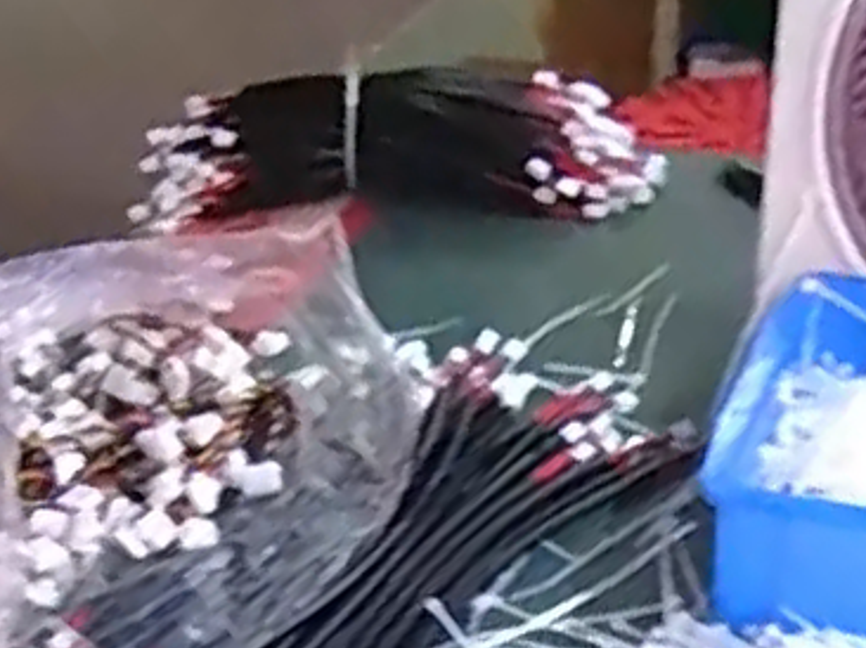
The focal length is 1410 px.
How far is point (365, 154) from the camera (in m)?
1.008
